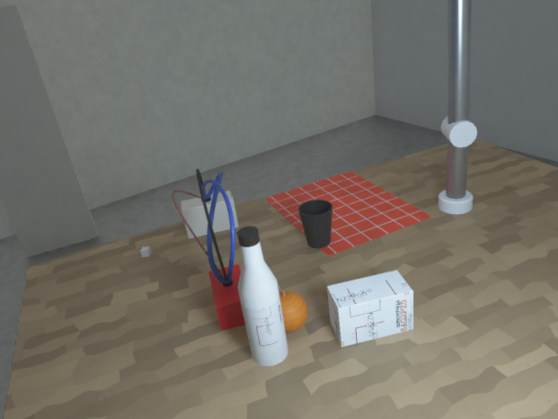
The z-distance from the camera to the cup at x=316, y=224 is ninety-nine centimetres.
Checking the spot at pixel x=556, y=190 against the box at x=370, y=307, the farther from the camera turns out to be the spot at pixel x=556, y=190.
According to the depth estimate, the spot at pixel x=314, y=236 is one hundred one centimetres from the camera.
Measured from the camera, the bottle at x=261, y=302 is sixty-nine centimetres away.
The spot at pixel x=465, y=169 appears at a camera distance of one hundred five centimetres.
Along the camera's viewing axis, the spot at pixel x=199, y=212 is one hundred twelve centimetres out.
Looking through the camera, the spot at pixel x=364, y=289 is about seventy-six centimetres away.
